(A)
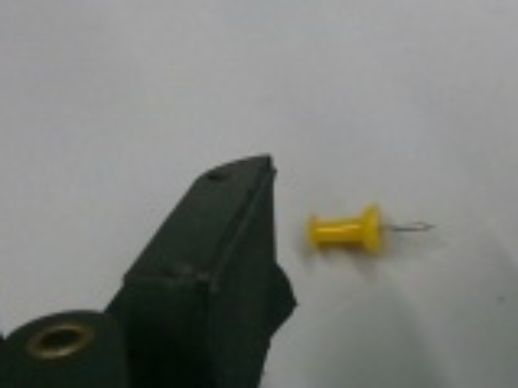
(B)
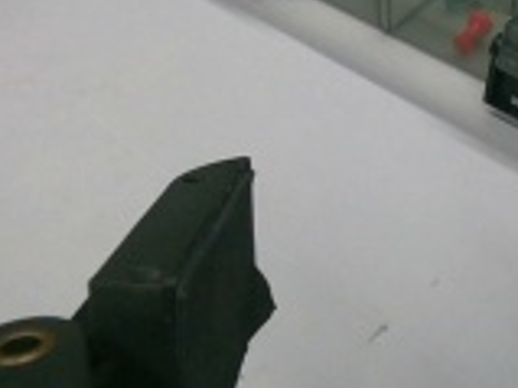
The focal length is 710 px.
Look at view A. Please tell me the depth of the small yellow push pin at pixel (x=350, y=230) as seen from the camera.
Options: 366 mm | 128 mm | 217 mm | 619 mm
128 mm
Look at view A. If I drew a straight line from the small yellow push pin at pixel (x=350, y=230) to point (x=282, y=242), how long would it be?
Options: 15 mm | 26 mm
15 mm
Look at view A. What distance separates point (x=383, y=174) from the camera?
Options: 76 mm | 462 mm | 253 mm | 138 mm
138 mm
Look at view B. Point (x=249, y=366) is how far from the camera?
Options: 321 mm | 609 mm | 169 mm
169 mm
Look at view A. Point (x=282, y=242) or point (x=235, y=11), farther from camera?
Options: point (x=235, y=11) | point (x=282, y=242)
point (x=235, y=11)
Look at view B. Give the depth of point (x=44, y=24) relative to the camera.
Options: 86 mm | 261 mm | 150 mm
261 mm
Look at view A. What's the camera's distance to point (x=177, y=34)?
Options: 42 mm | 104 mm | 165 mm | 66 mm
165 mm
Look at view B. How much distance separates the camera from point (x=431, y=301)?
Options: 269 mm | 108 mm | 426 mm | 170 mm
170 mm
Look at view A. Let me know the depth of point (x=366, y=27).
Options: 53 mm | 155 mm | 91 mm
155 mm
